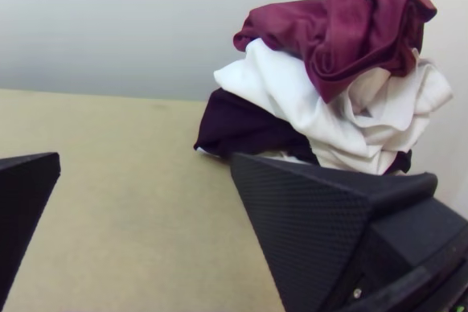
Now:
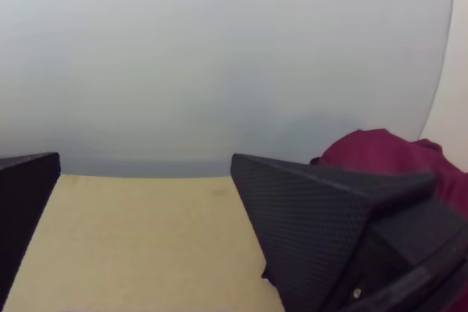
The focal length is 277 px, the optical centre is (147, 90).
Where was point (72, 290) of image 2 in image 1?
[1, 150]
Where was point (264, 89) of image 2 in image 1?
[208, 40]
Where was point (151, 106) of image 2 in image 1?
[112, 46]
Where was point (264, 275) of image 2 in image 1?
[196, 145]
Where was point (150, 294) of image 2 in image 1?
[77, 156]
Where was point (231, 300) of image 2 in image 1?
[160, 167]
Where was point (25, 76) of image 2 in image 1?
[13, 12]
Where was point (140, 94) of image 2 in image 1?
[104, 34]
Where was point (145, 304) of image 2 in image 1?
[69, 162]
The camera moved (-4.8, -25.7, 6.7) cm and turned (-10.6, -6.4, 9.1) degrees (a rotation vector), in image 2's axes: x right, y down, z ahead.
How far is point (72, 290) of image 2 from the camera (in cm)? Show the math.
Match in image 1: (1, 150)
Lens distortion: too large to triangulate
Depth by eye ~ 32.8 cm
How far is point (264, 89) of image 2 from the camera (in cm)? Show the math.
Match in image 1: (208, 40)
Lens distortion: too large to triangulate
Depth by eye ~ 51.8 cm
